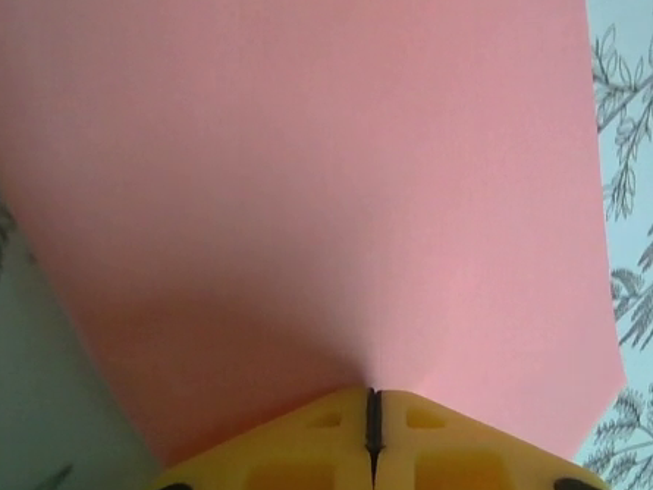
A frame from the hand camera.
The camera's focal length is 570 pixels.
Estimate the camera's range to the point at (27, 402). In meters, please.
0.066 m

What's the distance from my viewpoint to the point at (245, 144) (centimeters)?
7.1 cm

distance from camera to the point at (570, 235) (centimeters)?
11.7 cm

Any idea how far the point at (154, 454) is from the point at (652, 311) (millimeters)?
131 mm

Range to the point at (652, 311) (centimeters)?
14.8 cm

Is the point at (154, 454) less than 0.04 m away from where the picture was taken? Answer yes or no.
no

